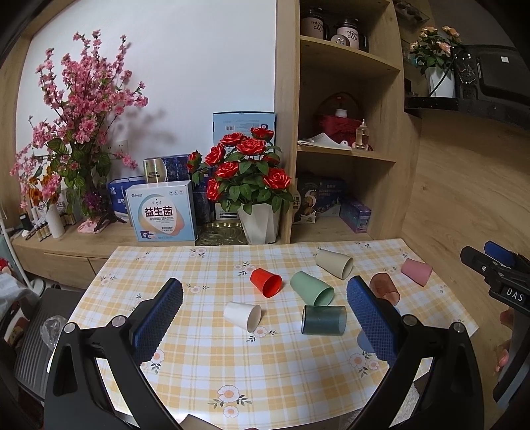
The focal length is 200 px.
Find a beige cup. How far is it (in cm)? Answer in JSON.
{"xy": [335, 263], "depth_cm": 56.1}
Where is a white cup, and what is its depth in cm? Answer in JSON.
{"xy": [242, 315], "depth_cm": 38.9}
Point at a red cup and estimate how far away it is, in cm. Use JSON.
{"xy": [266, 282], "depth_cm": 52.4}
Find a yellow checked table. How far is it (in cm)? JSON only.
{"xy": [199, 364], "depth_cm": 31.9}
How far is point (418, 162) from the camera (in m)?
0.637
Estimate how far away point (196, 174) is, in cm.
64.0
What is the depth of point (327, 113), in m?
0.801
